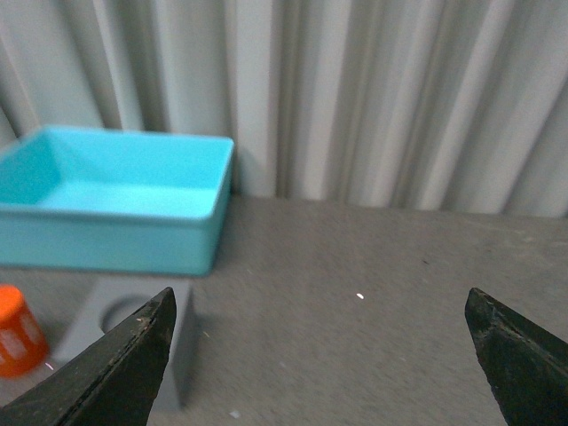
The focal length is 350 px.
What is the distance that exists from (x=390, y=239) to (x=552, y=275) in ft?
0.775

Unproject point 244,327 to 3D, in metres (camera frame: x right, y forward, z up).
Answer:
(-0.045, 0.398, -0.125)

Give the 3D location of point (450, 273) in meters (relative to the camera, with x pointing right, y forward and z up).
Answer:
(0.237, 0.502, -0.081)

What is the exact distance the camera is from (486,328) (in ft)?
0.292

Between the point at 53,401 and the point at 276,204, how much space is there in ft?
1.857

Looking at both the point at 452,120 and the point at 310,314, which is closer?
the point at 310,314

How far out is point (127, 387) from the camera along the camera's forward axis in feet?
0.242

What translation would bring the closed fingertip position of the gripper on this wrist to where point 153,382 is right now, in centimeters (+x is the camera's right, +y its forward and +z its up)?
(-4.0, -1.5, -1.8)

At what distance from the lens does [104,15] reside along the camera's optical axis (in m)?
0.484

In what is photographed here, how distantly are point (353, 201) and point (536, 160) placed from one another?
322 mm

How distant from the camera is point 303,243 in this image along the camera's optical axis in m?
0.535

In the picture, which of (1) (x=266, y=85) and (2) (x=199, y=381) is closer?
(2) (x=199, y=381)

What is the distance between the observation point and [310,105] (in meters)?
0.572

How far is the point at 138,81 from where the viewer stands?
569 mm

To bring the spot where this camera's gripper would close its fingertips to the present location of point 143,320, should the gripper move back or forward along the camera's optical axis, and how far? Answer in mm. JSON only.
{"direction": "back", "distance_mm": 19}

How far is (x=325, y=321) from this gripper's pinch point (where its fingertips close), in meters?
0.331

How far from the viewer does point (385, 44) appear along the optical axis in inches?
20.86

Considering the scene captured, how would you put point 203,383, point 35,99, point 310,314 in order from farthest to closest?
point 35,99, point 310,314, point 203,383

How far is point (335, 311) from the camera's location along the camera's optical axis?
42.7cm

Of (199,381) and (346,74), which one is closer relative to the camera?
(199,381)

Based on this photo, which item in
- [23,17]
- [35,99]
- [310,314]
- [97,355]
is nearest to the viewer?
[97,355]

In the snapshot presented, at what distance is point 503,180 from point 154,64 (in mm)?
620

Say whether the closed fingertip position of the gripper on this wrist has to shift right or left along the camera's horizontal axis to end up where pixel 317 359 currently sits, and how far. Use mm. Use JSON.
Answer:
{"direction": "right", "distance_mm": 27}

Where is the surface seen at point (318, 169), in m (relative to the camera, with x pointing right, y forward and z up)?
(0.059, 0.622, 0.085)

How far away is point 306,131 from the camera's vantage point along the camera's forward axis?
0.600 metres

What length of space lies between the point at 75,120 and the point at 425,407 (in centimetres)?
63.9

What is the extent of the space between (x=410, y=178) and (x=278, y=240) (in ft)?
0.960
